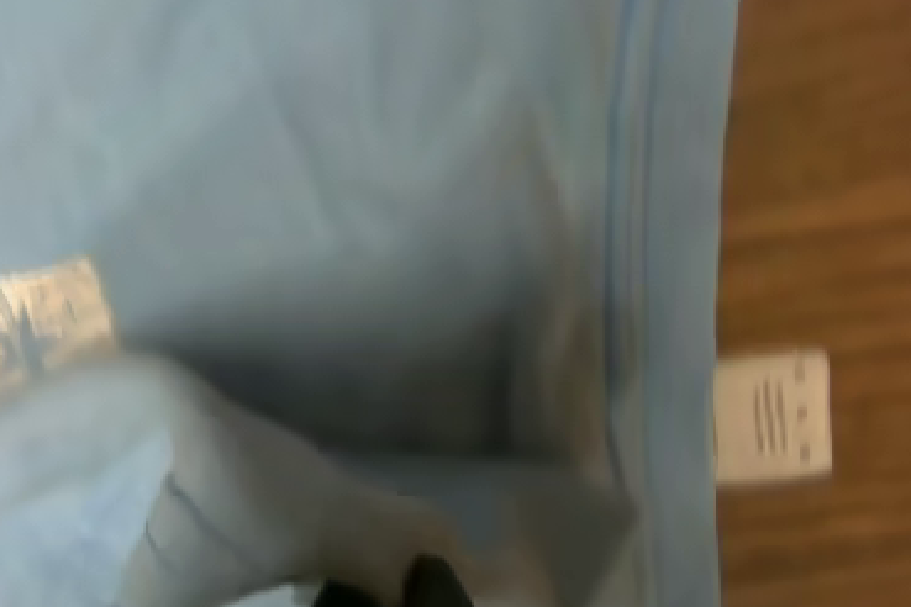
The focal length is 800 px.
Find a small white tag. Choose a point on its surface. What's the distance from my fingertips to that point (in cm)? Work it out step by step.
Where the fingertips would meet: at (388, 598), depth ≈ 9.5 cm
Small white tag: at (769, 413), depth ≈ 16.6 cm
Ahead = object depth − fingertip depth = 16.6 − 9.5 = 7.1 cm
Right of the fingertips ≈ 7.9 cm
Down from the fingertips ≈ -1.2 cm
Total distance = √(ahead² + right² + down²) = √(7.1² + 7.9² + (-1.2)²) = 10.7 cm
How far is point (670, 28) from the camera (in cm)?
15.6
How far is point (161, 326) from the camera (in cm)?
18.0
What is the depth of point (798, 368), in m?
0.16
